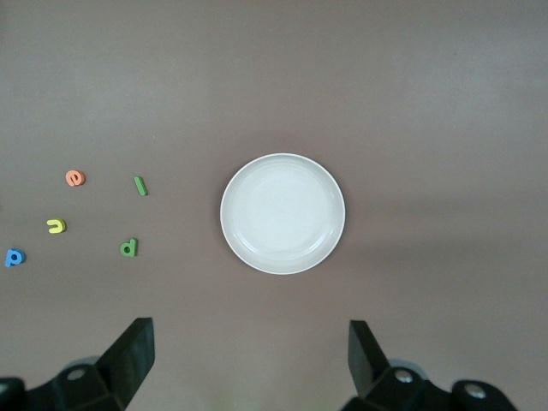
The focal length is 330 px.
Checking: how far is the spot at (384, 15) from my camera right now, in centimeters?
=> Around 48.7 cm
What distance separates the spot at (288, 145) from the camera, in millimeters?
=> Around 528 mm
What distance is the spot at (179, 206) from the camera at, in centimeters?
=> Around 55.0 cm
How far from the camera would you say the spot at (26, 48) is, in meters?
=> Around 0.502 m
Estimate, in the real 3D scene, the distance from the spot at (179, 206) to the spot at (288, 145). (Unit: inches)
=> Around 8.1 in
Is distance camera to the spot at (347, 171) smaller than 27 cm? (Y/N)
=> N
